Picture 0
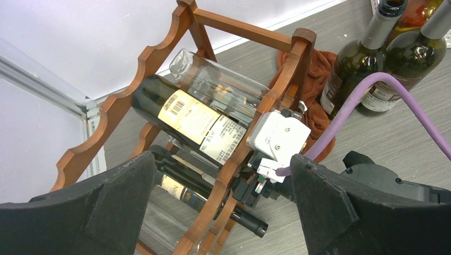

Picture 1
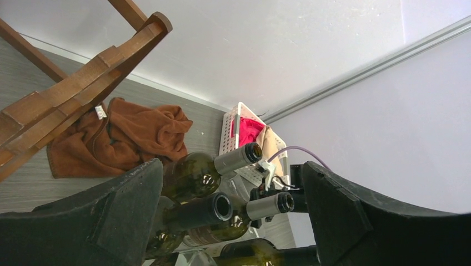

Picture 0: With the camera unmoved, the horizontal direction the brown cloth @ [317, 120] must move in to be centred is left.
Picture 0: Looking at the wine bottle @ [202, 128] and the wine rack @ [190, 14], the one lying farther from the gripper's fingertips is the wine rack.
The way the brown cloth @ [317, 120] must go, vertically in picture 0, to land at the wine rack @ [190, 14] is up.
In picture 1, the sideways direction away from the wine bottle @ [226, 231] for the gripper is right.
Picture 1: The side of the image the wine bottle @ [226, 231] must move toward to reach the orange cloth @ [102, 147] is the left.
